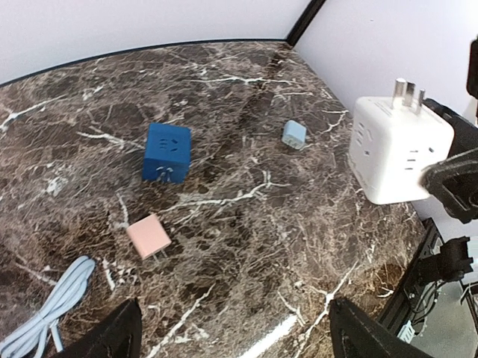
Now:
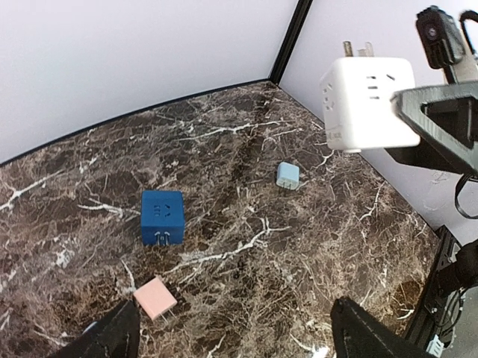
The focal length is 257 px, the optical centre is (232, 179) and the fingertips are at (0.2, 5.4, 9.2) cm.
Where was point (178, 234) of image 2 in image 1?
[182, 172]
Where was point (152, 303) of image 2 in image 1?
[144, 241]
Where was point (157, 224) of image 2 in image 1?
[161, 158]
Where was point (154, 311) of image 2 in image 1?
[146, 250]
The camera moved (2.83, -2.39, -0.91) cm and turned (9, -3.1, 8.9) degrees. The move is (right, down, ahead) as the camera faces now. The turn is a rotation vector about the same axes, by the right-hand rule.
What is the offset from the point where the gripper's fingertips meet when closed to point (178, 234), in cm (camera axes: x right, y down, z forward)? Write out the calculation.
In image 1: (182, 172)
Lens distortion: small
Corrected for the turn = (182, 172) rotated by (-9, 3.1, -8.9) degrees = (198, 219)
Parallax in x = 198 - 178 = 20 px
Pixels from centre = 198 - 232 = -34 px
Depth = (focal length · move right - pixels from centre · move ahead) / parallax = (257 · 2.83 - (-34) · (-0.91)) / 20 = (727.31 - 30.94) / 20 = 696.37 / 20 = 34.8 cm
Right of the camera ≈ -7.5 cm
Down from the camera ≈ 7.6 cm
From the fingertips = (right, down, depth) - fingertips = (-7.5, 7.6, 34.8) - (0.2, 5.4, 9.2) = (-7.7, 2.2, 25.6) cm
If I closed now, would that point be between the fingertips? no
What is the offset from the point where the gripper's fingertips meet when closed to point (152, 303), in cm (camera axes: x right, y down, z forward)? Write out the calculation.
In image 1: (144, 241)
Lens distortion: too large to triangulate
Depth ≈ 28.7 cm
Right of the camera ≈ -10.1 cm
Down from the camera ≈ 15.5 cm
From the fingertips = (right, down, depth) - fingertips = (-10.1, 15.5, 28.7) - (0.2, 5.4, 9.2) = (-10.3, 10.1, 19.5) cm
If I closed now, would that point be between the fingertips? no
